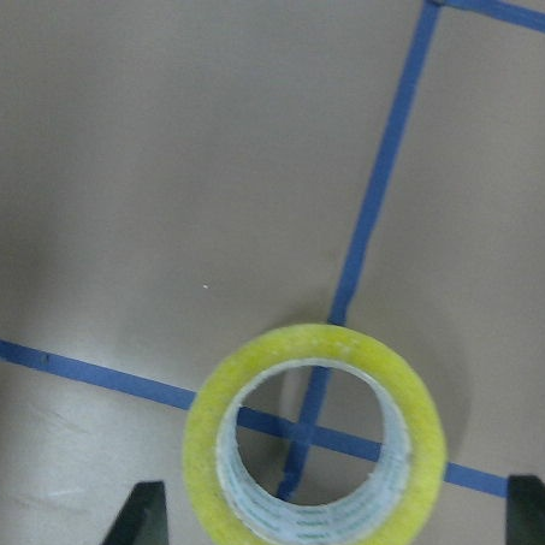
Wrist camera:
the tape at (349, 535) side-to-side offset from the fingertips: Right: 1.3 centimetres
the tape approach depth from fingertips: 7.7 centimetres
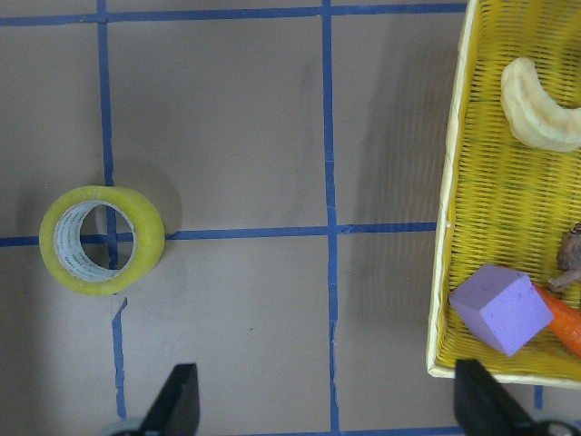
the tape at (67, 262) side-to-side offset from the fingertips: Left: 24.4 centimetres
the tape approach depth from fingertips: 27.2 centimetres
